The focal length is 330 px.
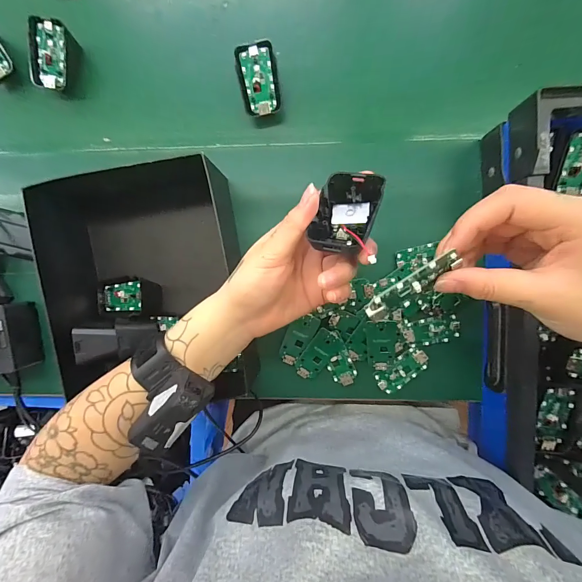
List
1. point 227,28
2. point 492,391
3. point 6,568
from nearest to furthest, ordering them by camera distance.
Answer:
point 6,568 → point 492,391 → point 227,28

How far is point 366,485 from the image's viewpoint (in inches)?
9.37

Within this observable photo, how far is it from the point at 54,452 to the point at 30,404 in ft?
0.74

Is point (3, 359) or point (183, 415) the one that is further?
point (3, 359)

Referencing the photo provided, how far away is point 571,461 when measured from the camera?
323 millimetres

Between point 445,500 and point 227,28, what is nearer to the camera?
point 445,500

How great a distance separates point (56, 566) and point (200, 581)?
9.1cm

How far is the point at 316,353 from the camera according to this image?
0.38 m

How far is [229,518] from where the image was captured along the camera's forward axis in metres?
0.23

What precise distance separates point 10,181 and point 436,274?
19.48 inches

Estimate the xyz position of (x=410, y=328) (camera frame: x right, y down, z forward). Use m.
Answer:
(0.137, 0.043, 0.377)

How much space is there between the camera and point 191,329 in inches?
10.37

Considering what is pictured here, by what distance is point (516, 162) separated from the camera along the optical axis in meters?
0.30

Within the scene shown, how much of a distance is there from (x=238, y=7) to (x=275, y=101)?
137mm

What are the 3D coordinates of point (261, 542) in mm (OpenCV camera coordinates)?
(-19, 161, 209)

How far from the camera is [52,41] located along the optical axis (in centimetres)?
37.1

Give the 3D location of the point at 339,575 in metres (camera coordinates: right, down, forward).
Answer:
(0.028, 0.164, 0.188)

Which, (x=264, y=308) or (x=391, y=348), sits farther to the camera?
(x=391, y=348)

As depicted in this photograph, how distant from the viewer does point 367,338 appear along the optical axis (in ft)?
1.21

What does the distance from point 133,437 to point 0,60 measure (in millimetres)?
460

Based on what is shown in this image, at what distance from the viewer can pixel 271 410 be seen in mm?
452

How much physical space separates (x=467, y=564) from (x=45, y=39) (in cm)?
61.0

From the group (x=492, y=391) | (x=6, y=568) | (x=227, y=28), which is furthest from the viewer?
(x=227, y=28)
